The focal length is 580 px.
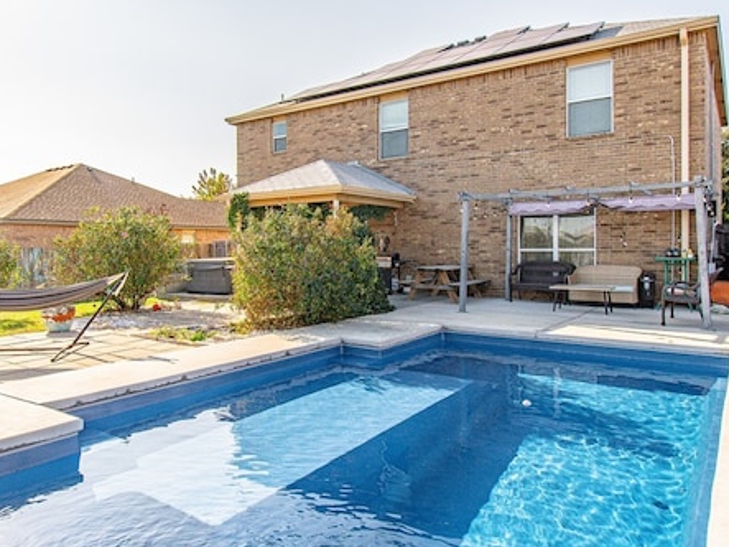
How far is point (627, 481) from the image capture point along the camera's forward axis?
4.35 metres

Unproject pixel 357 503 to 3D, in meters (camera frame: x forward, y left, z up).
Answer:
(3.93, 0.05, -1.56)

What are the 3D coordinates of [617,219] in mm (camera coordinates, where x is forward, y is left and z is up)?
(12442, -5111, 1072)

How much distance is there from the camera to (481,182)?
45.5ft

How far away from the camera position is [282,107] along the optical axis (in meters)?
17.0

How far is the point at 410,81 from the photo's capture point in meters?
14.7

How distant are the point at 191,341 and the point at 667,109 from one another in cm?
991

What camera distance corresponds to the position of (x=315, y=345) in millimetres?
7940

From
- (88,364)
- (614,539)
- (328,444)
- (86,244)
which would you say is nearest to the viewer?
(614,539)

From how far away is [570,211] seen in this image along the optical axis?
12.2 metres

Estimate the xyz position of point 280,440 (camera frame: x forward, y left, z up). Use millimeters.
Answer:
(5091, 751, -1485)

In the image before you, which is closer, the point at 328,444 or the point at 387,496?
the point at 387,496

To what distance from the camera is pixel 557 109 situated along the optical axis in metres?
13.0

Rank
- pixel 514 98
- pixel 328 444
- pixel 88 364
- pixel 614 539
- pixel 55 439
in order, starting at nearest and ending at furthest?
1. pixel 614 539
2. pixel 55 439
3. pixel 328 444
4. pixel 88 364
5. pixel 514 98

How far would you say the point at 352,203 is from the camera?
1313cm

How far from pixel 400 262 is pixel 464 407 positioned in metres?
8.91

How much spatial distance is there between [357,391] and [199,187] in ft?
154

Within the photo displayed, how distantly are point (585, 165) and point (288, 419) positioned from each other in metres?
9.54

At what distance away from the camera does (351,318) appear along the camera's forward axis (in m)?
10.2

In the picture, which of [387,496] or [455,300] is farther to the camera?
[455,300]

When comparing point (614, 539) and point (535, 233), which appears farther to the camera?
point (535, 233)

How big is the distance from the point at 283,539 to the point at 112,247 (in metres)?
9.28

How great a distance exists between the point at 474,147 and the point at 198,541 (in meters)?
12.1
